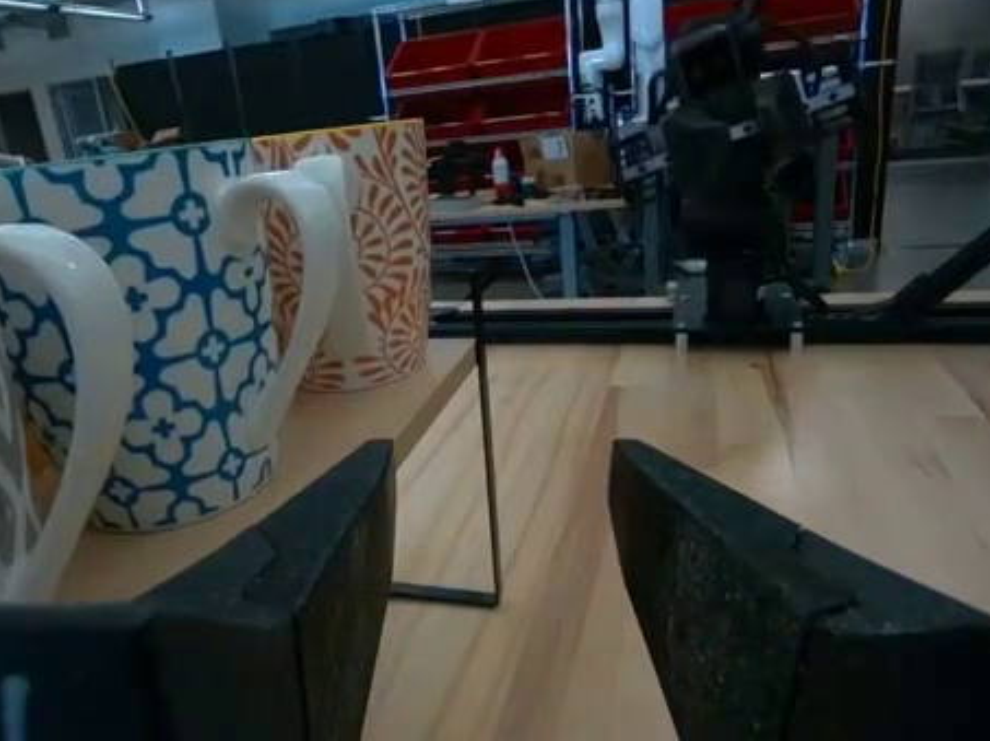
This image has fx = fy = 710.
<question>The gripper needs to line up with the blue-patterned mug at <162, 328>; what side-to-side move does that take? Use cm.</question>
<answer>Looks like 8.9 cm left.</answer>
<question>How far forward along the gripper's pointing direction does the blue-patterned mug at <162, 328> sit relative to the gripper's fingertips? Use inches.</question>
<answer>3.4 in along the approach axis.</answer>
